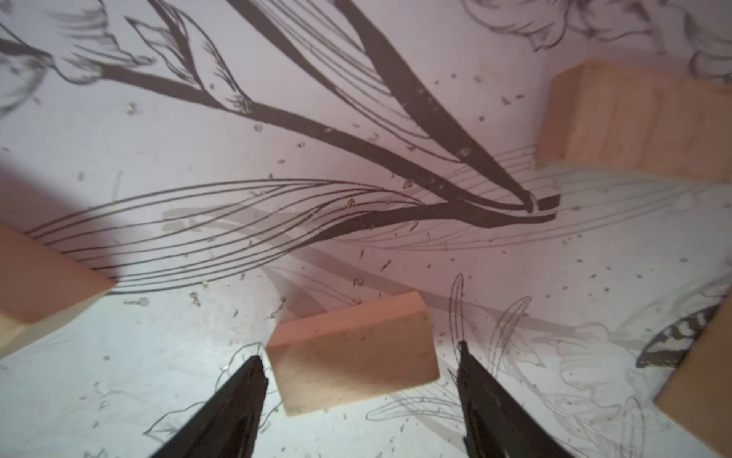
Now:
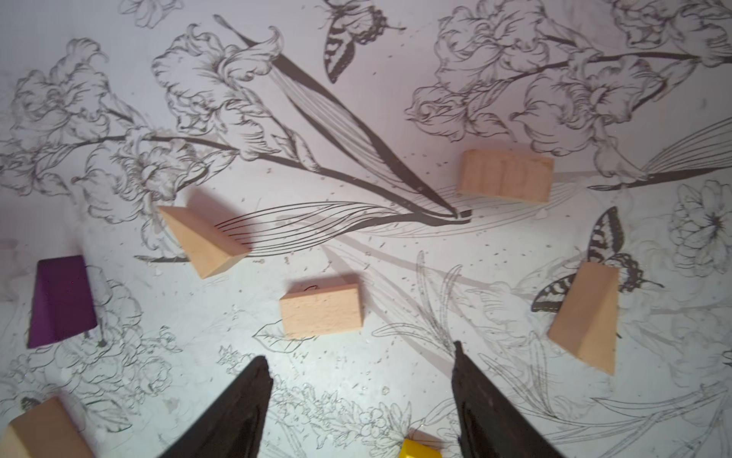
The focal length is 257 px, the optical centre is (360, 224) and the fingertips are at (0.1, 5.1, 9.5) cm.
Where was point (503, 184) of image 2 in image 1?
[650, 143]
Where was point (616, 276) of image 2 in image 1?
out of view
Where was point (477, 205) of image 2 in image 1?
[571, 187]
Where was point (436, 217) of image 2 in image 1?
[492, 211]
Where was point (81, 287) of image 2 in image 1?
out of view
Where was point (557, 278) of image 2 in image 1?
[687, 313]
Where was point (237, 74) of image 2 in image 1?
out of view
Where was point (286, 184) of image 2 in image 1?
[177, 141]
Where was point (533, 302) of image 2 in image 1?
[641, 352]
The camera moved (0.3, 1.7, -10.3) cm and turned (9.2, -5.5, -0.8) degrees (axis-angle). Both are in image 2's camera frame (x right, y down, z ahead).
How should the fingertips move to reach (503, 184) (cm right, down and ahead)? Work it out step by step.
In image 1: (650, 143)
Lens distortion: small
With the camera's turn undone = (650, 143) rotated by (-9.2, 5.5, 0.8) degrees = (701, 184)
Disparity in x = 701 - 503 = 198 px
Pixels from centre = 701 - 360 = 341 px
Depth = (focal length * move right - pixels from centre * move ahead) / disparity = (257 * 0.3 - 341 * (-10.3)) / 198 = (77.1 - (-3512.3)) / 198 = 3589.4 / 198 = 18.1 cm
Right of the camera: about 10.0 cm
Down from the camera: about -2.6 cm
From the fingertips = (right, down, depth) - fingertips = (10.0, -2.6, 18.1) - (0.1, 5.1, 9.5) = (9.9, -7.7, 8.6) cm
Would closing now pinch that exact spot? no
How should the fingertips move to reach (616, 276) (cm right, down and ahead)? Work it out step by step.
In image 1: out of view, so can't triangulate
Depth by eye: about 16.3 cm
Right of the camera: about 16.3 cm
Down from the camera: about 3.1 cm
From the fingertips = (right, down, depth) - fingertips = (16.3, 3.1, 16.3) - (0.1, 5.1, 9.5) = (16.2, -2.0, 6.8) cm
Would closing now pinch that exact spot? no
